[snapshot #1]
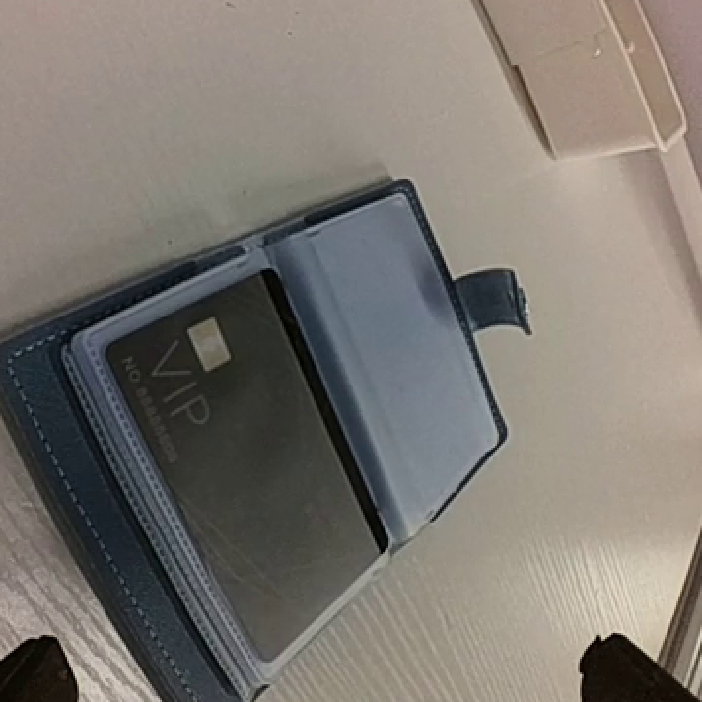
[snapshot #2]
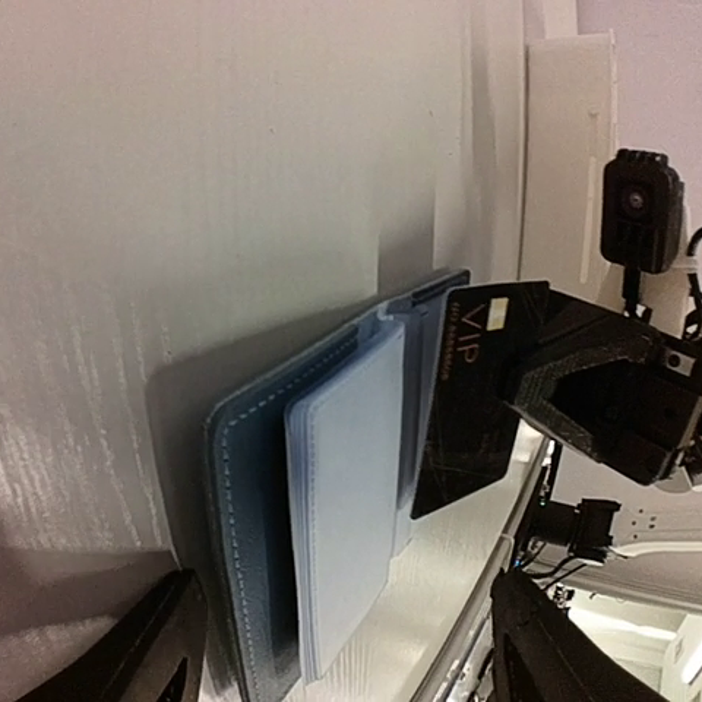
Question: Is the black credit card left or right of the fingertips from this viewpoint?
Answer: right

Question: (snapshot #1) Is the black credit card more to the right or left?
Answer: left

